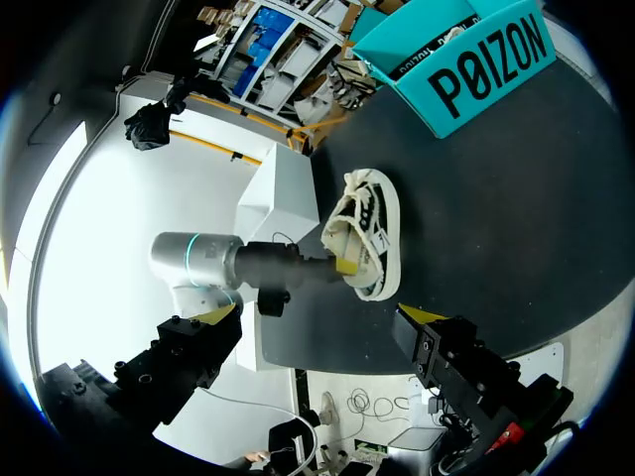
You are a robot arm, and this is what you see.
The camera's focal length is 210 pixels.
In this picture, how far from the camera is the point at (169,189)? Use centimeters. 148.8 centimeters
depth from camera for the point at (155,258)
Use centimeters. 30.3 centimeters
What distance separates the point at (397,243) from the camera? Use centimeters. 35.1 centimeters
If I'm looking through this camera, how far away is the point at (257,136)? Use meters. 2.115 meters
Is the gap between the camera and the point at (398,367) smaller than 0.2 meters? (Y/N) N
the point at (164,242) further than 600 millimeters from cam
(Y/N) N
